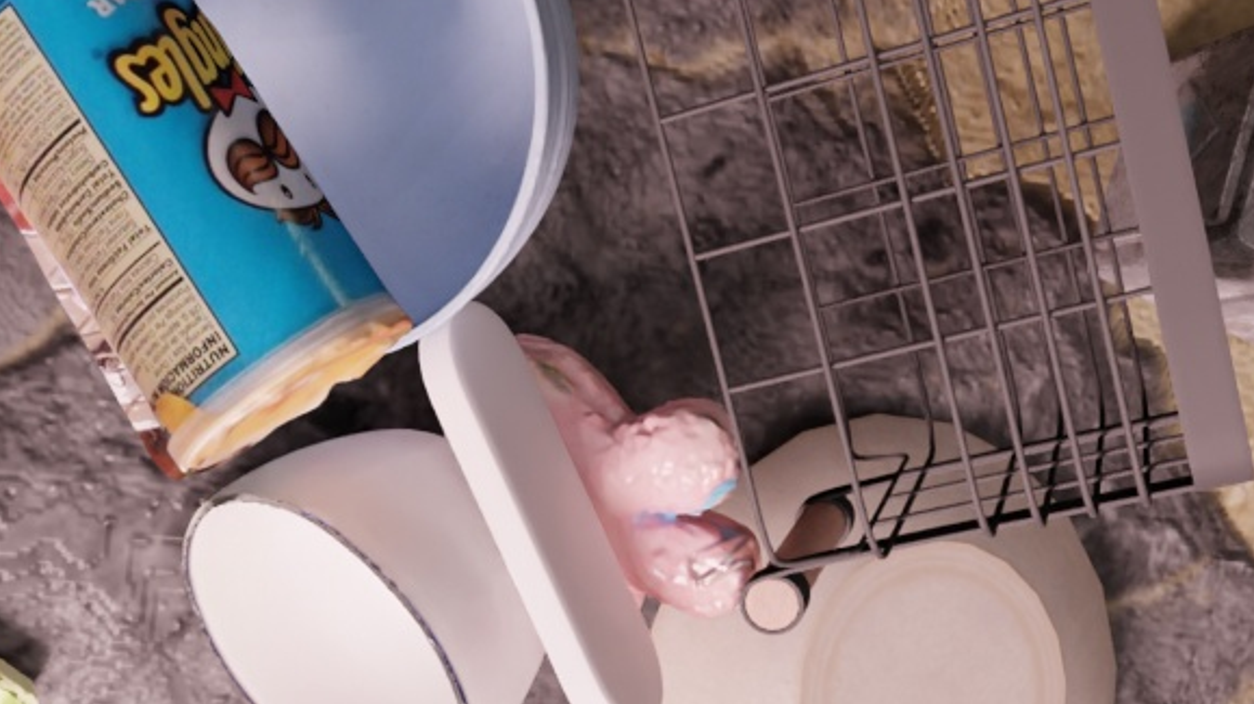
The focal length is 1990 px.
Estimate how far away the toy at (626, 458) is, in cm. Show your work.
Endpoints: (570, 349), (693, 615)
Real span ≈ 9.2 cm
Apparent span = √((693 - 570)² + (615 - 349)²) = 293 px
Depth = focal length · real span / apparent span = 1990 · 9.2 / 293 = 62.5 cm
